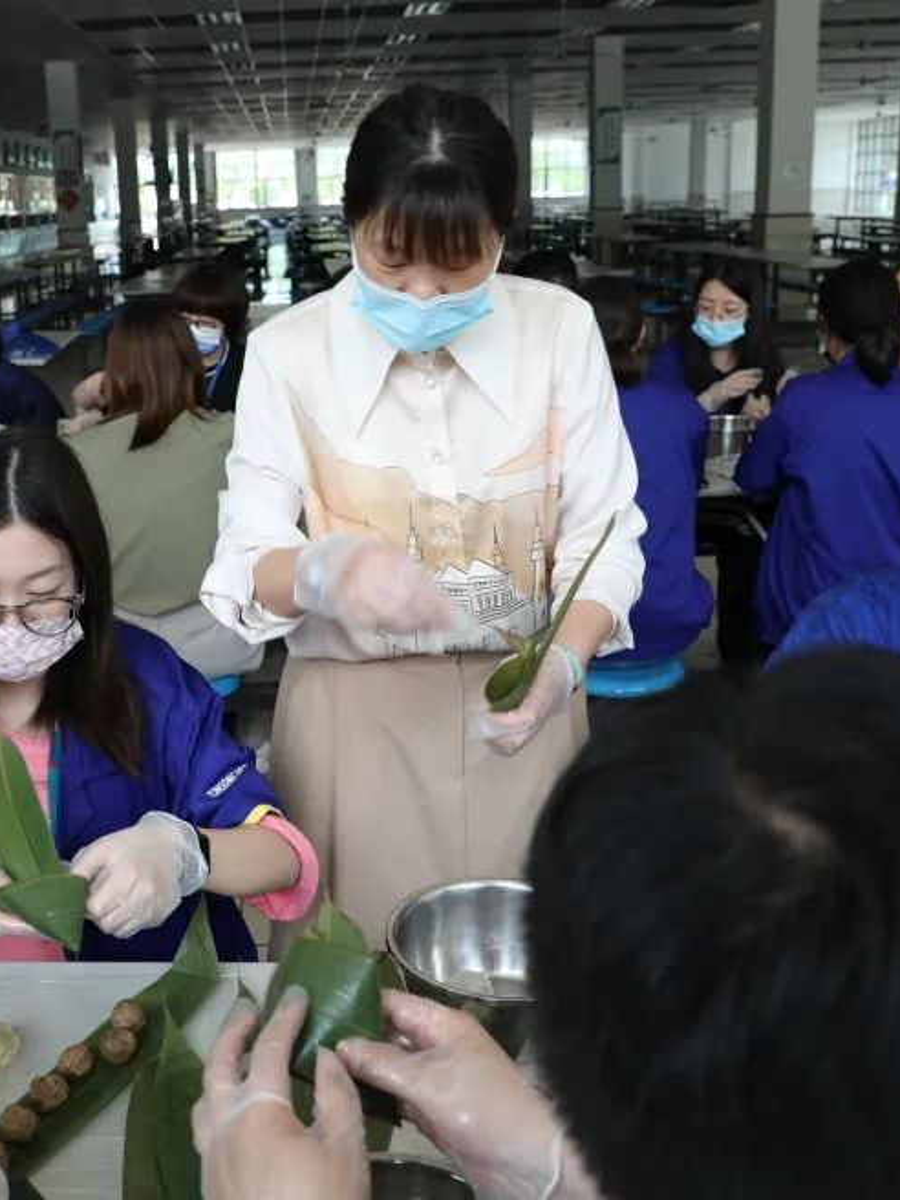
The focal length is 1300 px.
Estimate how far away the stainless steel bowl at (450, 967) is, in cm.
124.0
